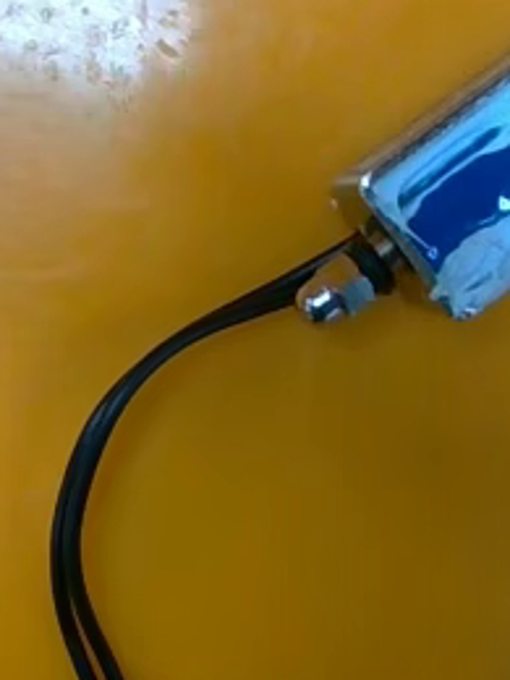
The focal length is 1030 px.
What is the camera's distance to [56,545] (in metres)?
0.107

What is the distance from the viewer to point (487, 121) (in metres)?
0.093

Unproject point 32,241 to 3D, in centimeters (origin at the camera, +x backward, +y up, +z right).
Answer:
(-10.4, 1.0, -2.3)

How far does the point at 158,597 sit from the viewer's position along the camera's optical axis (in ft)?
0.355

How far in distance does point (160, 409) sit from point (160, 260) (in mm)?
15

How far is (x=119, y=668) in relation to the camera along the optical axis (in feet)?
0.356

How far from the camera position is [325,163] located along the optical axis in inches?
4.13

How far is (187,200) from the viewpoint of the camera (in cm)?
10.4

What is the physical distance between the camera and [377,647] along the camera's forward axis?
4.35 inches

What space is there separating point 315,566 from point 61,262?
0.041 metres

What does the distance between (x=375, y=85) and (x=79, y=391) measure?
43mm

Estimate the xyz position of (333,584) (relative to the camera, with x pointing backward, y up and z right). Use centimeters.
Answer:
(-10.9, -2.5, 0.8)

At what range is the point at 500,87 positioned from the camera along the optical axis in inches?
3.70
